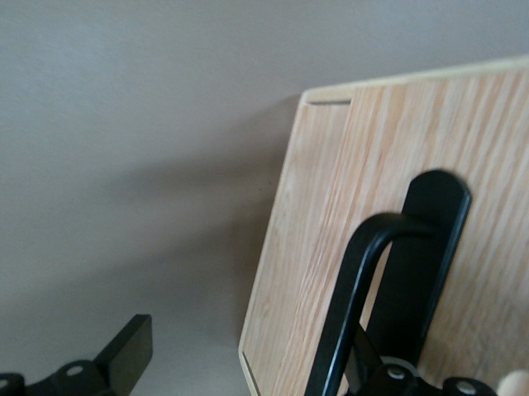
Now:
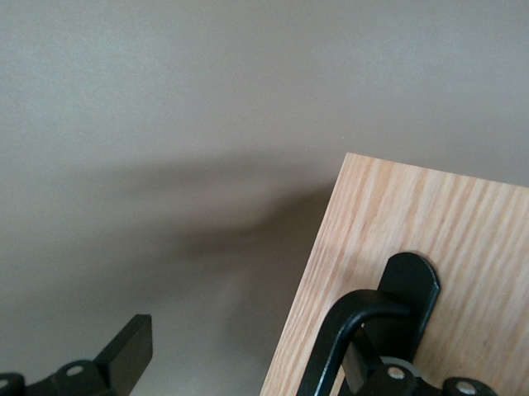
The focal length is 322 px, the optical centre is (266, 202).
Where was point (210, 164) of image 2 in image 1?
[88, 100]
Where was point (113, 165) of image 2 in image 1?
out of view
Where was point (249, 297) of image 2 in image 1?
[169, 257]
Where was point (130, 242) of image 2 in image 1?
[3, 198]
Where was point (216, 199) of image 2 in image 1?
[104, 142]
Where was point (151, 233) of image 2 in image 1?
[29, 187]
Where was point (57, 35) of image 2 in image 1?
out of view
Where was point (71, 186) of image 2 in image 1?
out of view
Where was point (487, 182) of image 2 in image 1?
moved
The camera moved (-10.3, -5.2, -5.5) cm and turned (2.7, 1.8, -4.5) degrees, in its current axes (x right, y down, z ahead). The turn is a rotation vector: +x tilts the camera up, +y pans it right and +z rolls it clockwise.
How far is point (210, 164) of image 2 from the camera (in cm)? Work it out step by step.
Same point in image 1: (88, 100)
Lens distortion: small
Without the rotation = (88, 100) rotated by (-2.7, -1.8, 4.5) degrees = (85, 101)
Shift in x = 85 - 210 = -125 px
Pixels from centre = 85 - 266 = -181 px
Depth = (focal length · move right - pixels from centre · move ahead) / shift = (322 · (-10.3) - (-181) · (-5.5)) / (-125) = (-3316.6 - 995.5) / (-125) = -4312.1 / (-125) = 34.5 cm
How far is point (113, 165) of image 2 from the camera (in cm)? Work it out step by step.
Same point in image 1: out of view, so can't triangulate
Depth ≈ 31.1 cm
